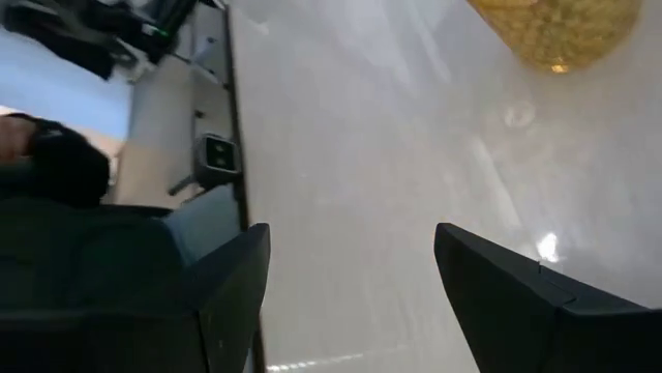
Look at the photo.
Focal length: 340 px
Depth estimate for the spot at <477, 299>, please.
Options: 0.139 m | 0.050 m | 0.084 m
Answer:
0.084 m
depth of the spot at <601, 225>
Options: 0.165 m | 0.094 m
Answer:
0.165 m
The spot at <627, 48> — depth?
Options: 0.348 m | 0.172 m | 0.702 m
Answer:
0.172 m
For this image, determine the depth of the spot at <609, 18>.
Options: 0.742 m | 0.158 m | 0.342 m
Answer:
0.158 m
Find which of the spot at <525, 345> and the spot at <476, 189> lies farther from the camera.
Options: the spot at <525, 345> | the spot at <476, 189>
Answer:
the spot at <476, 189>
What's the camera's distance to the spot at <451, 147>?
Options: 0.468 m | 0.228 m | 0.962 m
Answer:
0.228 m
distance from the spot at <476, 189> to the spot at <525, 345>?
Options: 0.155 m | 0.081 m
Answer:
0.155 m
